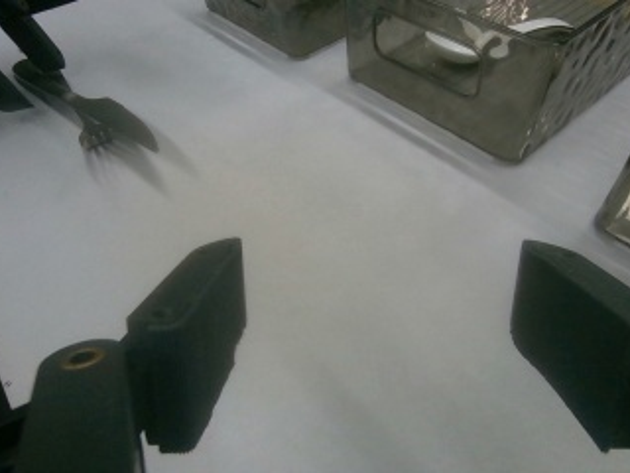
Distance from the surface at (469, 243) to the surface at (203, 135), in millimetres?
191 millimetres.
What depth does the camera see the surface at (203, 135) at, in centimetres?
29.9 centimetres.
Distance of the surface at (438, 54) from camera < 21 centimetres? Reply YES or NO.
NO.
